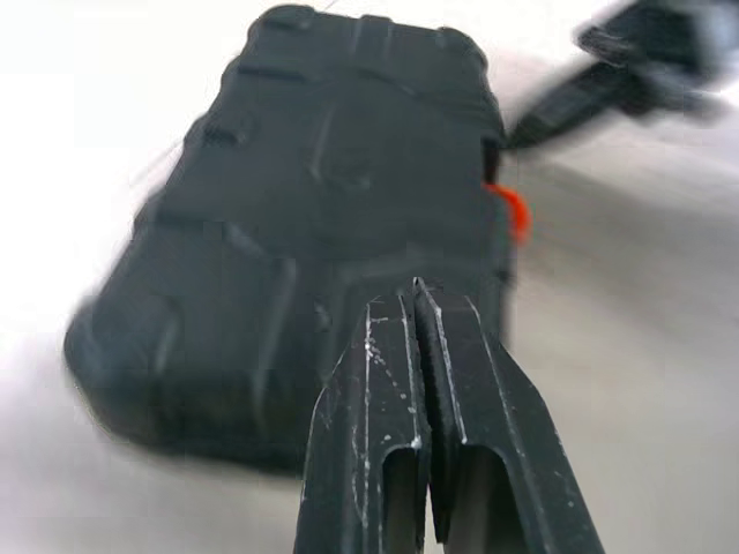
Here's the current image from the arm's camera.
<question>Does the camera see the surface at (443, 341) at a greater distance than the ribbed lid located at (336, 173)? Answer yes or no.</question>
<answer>No</answer>
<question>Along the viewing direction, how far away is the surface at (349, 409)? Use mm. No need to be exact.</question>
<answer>60</answer>
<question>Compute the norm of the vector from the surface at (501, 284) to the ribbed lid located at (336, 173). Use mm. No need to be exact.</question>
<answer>72</answer>
